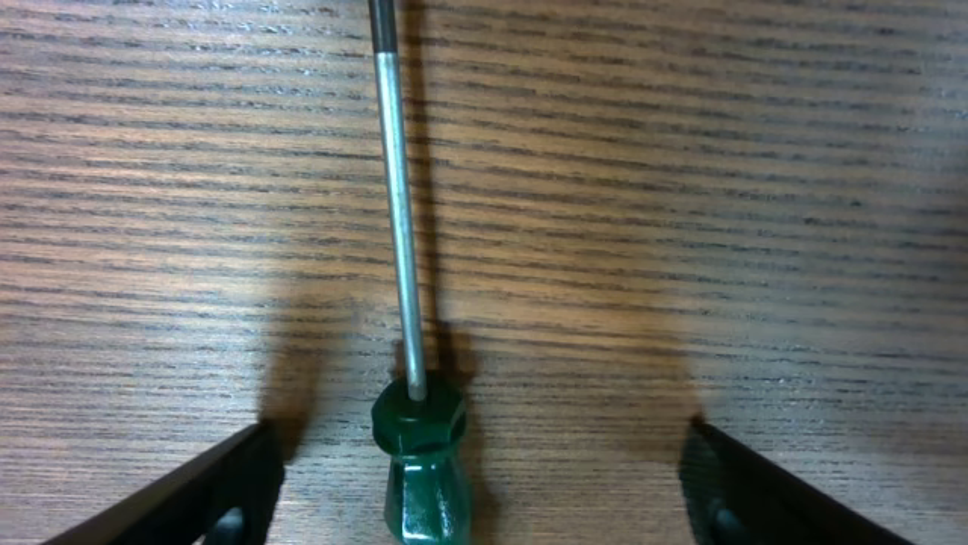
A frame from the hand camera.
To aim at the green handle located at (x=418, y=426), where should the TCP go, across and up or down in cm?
left 1.0, up 1.6
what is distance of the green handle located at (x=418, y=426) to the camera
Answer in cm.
7.8
